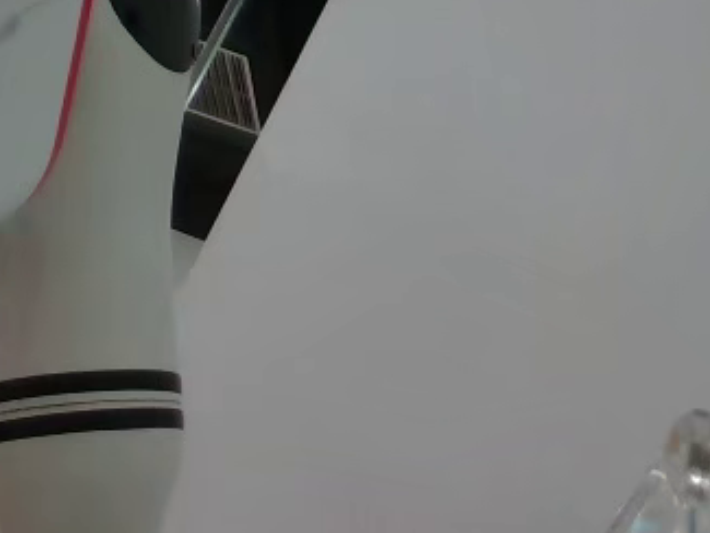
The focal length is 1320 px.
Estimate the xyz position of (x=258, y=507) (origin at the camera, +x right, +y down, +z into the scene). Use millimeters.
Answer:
(-57, 143, 790)

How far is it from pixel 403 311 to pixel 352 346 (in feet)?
0.125

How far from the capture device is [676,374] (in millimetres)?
796

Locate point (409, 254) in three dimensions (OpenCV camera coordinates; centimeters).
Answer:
(3.4, -0.8, 83.1)

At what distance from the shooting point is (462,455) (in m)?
0.791

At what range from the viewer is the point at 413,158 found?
85.0 cm

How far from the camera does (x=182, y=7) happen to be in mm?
455

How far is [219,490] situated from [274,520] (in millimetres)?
38

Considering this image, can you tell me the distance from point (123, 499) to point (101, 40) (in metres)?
0.143

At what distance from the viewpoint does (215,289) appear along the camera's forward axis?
83.4cm

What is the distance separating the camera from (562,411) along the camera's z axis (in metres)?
0.795

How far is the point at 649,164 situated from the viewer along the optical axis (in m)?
0.836

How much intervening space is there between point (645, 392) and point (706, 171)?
0.479ft

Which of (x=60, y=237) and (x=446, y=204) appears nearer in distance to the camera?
(x=60, y=237)

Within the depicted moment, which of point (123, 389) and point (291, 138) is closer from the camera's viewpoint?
point (123, 389)

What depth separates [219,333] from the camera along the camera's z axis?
2.707 feet

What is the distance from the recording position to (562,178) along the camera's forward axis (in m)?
0.838

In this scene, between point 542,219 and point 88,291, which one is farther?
point 542,219

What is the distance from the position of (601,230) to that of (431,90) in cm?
14.3

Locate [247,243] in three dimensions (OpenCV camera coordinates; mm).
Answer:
(-68, -15, 842)

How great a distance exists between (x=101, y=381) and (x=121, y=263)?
3.9cm
